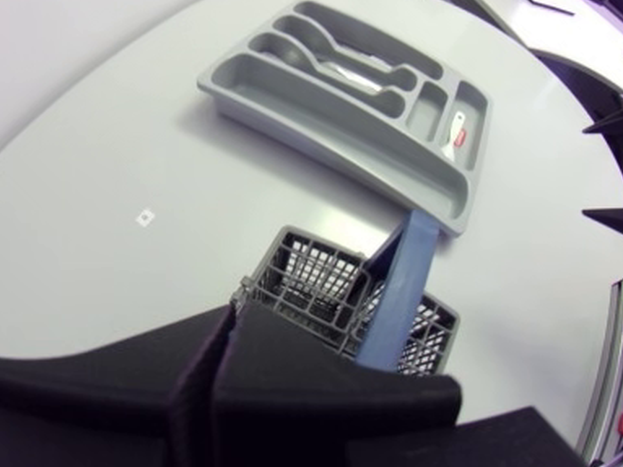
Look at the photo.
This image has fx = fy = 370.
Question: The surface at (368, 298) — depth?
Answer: Maybe 24.7 centimeters.

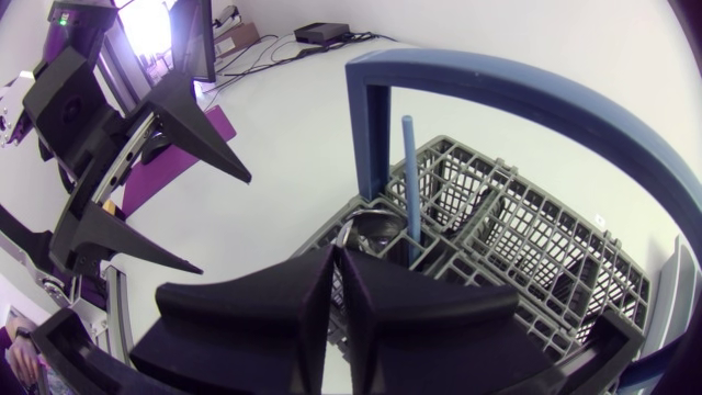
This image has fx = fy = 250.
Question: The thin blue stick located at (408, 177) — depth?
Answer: Maybe 10.3 centimeters.

